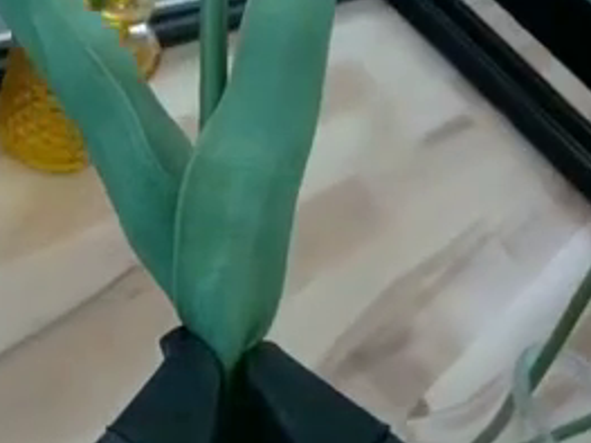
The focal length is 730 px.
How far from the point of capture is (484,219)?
1.848ft

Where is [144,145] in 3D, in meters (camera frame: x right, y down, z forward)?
(-0.022, -0.011, 0.106)

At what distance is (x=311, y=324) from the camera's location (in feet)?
1.335

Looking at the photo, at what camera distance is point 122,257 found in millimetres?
364

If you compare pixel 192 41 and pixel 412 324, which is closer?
pixel 412 324

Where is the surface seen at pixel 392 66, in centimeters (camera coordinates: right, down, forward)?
(7.6, -12.8, 63.0)

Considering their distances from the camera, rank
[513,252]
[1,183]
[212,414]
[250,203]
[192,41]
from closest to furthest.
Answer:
[212,414]
[250,203]
[1,183]
[192,41]
[513,252]

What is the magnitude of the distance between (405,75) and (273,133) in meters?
0.546

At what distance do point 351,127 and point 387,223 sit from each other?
86 millimetres

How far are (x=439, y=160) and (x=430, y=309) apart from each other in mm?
150

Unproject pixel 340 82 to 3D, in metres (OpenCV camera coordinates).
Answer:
(0.031, -0.106, 0.574)

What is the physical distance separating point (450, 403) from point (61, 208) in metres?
0.242

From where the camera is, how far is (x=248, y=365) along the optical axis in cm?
9.4

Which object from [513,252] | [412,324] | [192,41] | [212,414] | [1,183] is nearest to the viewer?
[212,414]

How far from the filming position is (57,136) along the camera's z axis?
1.164 ft

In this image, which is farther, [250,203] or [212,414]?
[250,203]

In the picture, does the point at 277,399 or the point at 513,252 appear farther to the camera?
the point at 513,252

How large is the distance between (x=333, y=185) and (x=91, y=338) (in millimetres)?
217

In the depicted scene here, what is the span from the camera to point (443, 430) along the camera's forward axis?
413 millimetres

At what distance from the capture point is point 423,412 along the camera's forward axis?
413 mm

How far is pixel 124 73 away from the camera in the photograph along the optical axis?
0.360 feet

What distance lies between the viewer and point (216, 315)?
101 millimetres

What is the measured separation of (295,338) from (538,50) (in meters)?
0.517
